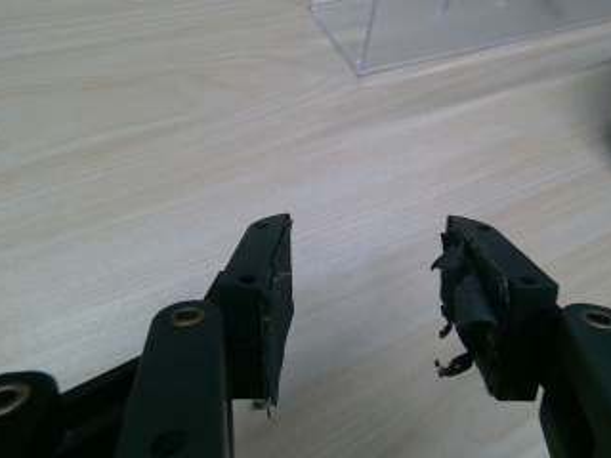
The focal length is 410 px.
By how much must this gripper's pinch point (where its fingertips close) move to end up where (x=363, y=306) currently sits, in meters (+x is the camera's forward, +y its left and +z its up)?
(0.032, -0.002, -0.021)

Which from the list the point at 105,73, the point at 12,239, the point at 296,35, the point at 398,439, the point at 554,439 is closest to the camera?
the point at 554,439

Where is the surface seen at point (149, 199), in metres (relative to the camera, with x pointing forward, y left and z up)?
(0.161, 0.059, 0.011)

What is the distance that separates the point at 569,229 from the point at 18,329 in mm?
205

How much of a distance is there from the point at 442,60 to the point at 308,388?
0.18 meters

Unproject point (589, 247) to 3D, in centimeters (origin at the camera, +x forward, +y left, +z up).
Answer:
(16.2, -11.7, -0.7)

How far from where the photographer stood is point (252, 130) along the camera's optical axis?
183 millimetres

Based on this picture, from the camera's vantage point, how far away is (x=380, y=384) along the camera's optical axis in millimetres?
130

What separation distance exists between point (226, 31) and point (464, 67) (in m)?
0.13

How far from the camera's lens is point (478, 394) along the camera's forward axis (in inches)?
5.08

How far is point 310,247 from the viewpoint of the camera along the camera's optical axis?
15.5 cm

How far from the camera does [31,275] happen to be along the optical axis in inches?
5.61

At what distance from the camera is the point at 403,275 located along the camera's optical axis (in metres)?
0.15

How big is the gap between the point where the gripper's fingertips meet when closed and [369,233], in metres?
0.05

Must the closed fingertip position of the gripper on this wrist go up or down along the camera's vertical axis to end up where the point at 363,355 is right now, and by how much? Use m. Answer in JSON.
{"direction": "down", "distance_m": 0.035}

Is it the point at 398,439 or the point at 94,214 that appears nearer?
the point at 398,439

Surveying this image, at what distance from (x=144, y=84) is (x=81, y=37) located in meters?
0.05

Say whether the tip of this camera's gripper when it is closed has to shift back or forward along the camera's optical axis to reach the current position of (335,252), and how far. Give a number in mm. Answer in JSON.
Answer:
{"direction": "forward", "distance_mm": 42}

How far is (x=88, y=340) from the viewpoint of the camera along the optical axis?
13.2 cm

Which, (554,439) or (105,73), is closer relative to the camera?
(554,439)

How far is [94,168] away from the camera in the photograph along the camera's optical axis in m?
0.17

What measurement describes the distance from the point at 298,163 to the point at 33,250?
101mm

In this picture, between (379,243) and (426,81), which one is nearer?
(379,243)

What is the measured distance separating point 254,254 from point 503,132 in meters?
0.16

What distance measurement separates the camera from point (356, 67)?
20.8 cm

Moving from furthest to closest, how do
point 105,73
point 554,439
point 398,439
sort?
point 105,73 > point 398,439 > point 554,439

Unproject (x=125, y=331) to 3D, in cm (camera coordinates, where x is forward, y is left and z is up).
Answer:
(13.5, 5.7, -3.2)
